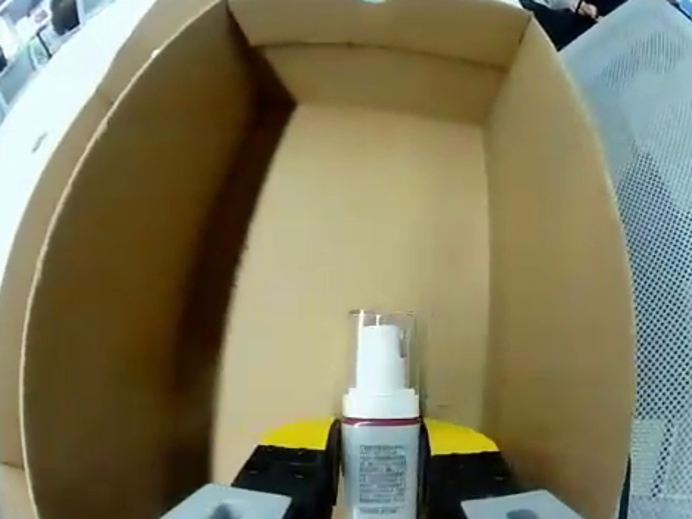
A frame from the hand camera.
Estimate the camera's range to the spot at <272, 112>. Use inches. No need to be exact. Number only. 7
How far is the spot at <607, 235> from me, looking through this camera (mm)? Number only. 60
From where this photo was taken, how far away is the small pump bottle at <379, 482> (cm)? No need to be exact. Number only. 8
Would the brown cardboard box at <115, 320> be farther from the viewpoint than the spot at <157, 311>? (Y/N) N
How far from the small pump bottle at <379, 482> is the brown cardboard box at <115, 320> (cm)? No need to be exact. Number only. 11
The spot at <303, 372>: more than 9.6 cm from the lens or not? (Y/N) Y
